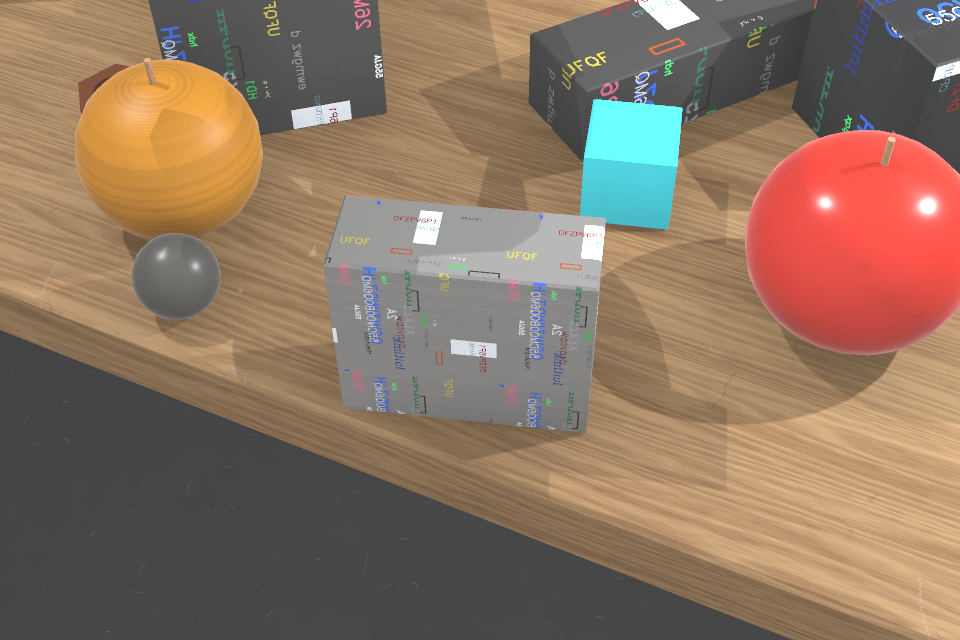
### Who's farther from the camera here, the cube at (631,163) or the box at (465,311)? Answer in a sentence.
The cube is deeper.

### Who is nearer to the camera, the ball at (175,276) or the surface at (128,396)? Tell me briefly.
The ball at (175,276), by the look of it.

### How far is the surface at (859,386) from me, looking through this camera, in inches? Answer in a sentence.
Its depth is about 17.3 inches.

### Does the camera see the surface at (898,274) from a shorter distance than the surface at (303,546)? Yes or no?
Yes

### Give an estimate of the distance between the surface at (898,274) and the ball at (175,276). I need it in inches. Tell me briefly.
Looks like 9.5 inches.

### i need the depth for the surface at (341,378)
I need it in inches. Answer in a sentence.
The camera is 16.6 inches from the surface at (341,378).

### depth of the surface at (175,302) relative to the surface at (494,298), how much more
I need it in inches. Tell me briefly.
2.4 inches farther.

